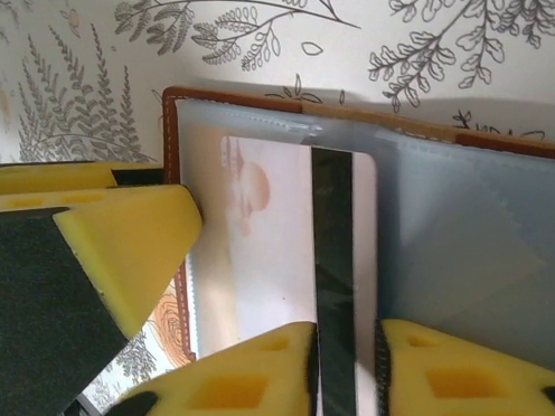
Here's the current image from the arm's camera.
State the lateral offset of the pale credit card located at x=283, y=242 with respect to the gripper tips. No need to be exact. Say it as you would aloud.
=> Left sixteen millimetres
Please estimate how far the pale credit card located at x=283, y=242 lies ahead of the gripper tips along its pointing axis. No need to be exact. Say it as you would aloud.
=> Twenty-two millimetres
